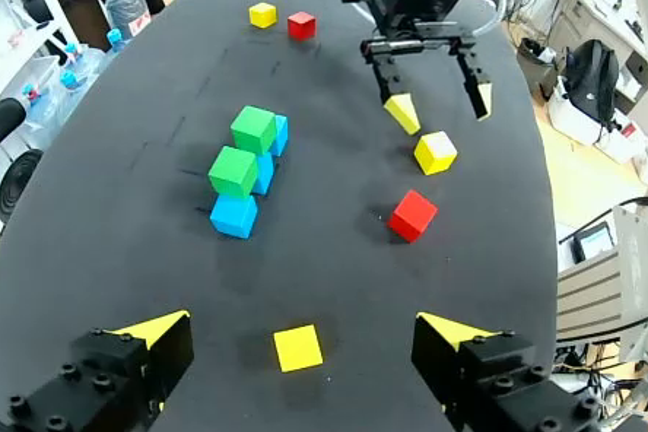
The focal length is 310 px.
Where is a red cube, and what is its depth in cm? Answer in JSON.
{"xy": [415, 212], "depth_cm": 25.5}
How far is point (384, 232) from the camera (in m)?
0.278
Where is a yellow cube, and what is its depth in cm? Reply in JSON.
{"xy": [435, 153], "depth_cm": 28.0}
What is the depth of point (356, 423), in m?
0.203
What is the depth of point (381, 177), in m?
0.304
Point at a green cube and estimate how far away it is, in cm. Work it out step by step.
Position in the image: (234, 172)
Endpoints: (227, 194), (239, 149)
Span in pixels = √((239 - 227)² + (194 - 149)²) = 47 px
Actual span ≈ 3.8 cm
Depth = focal length × actual span / span in pixels = 310 × 3.8 / 47 = 25.1 cm
